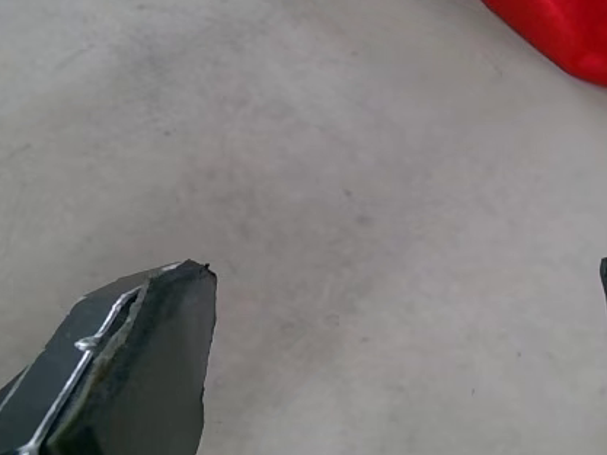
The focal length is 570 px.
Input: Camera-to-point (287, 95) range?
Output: Approximately 20.6 cm.
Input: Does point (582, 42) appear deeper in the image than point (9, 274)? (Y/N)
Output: Y.
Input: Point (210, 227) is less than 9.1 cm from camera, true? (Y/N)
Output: N.
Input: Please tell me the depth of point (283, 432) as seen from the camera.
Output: Approximately 15.4 cm.
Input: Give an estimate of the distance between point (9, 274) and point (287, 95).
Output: Approximately 10.5 cm.
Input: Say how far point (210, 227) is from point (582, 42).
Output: Approximately 17.3 cm.
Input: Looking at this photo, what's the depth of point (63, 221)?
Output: Approximately 18.1 cm.
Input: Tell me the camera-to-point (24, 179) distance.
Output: Approximately 18.7 cm.
